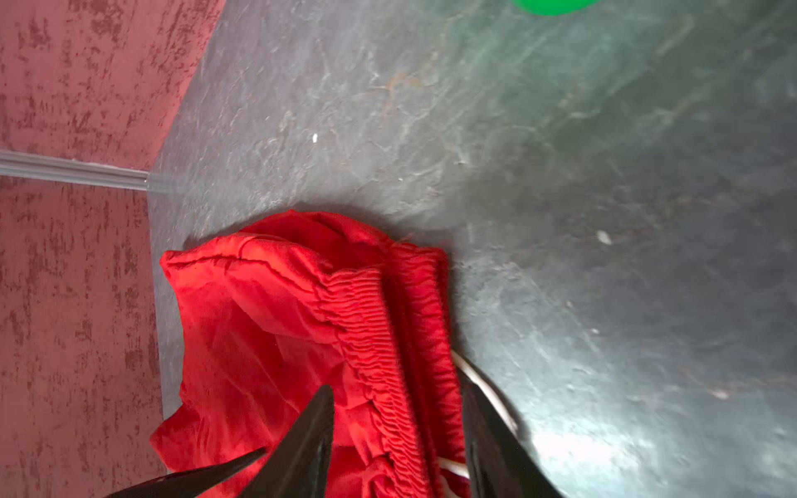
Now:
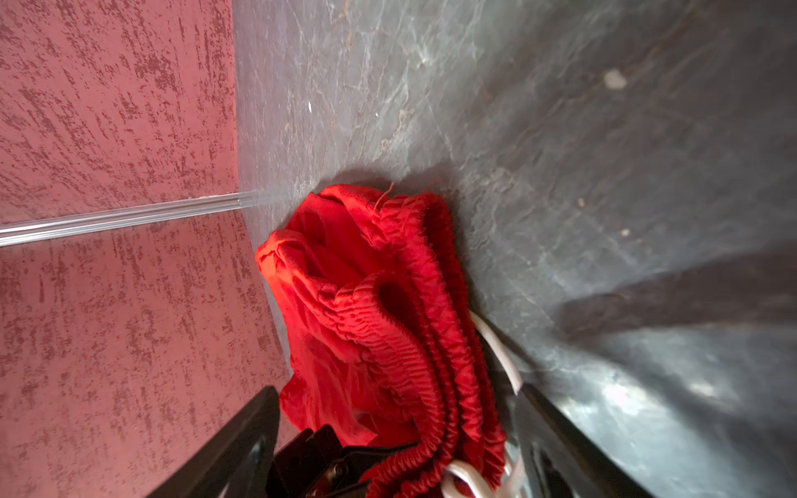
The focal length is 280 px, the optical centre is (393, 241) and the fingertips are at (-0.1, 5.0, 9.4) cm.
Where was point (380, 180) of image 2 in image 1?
[387, 232]
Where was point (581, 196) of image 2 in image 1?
[570, 300]
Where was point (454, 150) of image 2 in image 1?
[474, 235]
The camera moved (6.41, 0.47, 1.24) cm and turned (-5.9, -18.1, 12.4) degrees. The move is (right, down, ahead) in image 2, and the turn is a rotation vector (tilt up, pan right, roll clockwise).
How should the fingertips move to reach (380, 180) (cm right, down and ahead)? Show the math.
In image 1: (387, 232)
Lens distortion: small
Corrected for the turn = (387, 232) rotated by (5.9, 18.1, -12.4) degrees = (472, 194)
Shift in x = 472 - 380 = 92 px
Pixels from centre = 472 - 393 = 79 px
Depth = (focal length × move right - pixels from centre × move ahead) / shift = (280 × 6.41 - 79 × 1.24) / 92 = (1794.8 - 97.96) / 92 = 1696.84 / 92 = 18.4 cm
Right of the camera ≈ -0.9 cm
Down from the camera ≈ -3.8 cm
From the fingertips = (right, down, depth) - fingertips = (-0.9, -3.8, 18.4) - (-0.1, 5.0, 9.4) = (-0.8, -8.8, 9.0) cm
Would closing now pinch that exact spot? no
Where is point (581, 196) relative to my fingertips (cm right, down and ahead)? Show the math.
In image 1: (570, 300)
Lens distortion: small
Corrected for the turn = (570, 300) rotated by (5.9, 18.1, -12.4) degrees = (737, 222)
Shift in x = 737 - 581 = 156 px
Pixels from centre = 737 - 393 = 344 px
Depth = (focal length × move right - pixels from centre × move ahead) / shift = (280 × 6.41 - 344 × 1.24) / 156 = (1794.8 - 426.56) / 156 = 1368.24 / 156 = 8.8 cm
Right of the camera = (x - centre x) × depth / focal length = (581 - 393) × 8.8 / 280 = 5.9 cm
Down from the camera = (y - centre y) × depth / focal length = (196 - 241) × 8.8 / 280 = -1.4 cm
From the fingertips = (right, down, depth) - fingertips = (5.9, -1.4, 8.8) - (-0.1, 5.0, 9.4) = (6.0, -6.4, -0.6) cm
Would closing now pinch that exact spot? no
